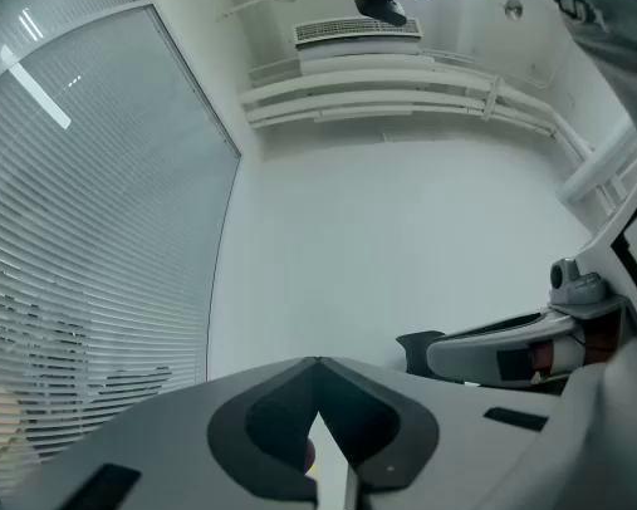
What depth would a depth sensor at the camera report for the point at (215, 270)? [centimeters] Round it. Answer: Approximately 91 cm
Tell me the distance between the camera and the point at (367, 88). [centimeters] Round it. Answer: Approximately 123 cm
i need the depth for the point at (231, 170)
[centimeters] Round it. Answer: Approximately 112 cm
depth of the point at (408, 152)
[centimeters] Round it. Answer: Approximately 138 cm
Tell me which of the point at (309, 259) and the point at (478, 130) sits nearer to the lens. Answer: The point at (309, 259)
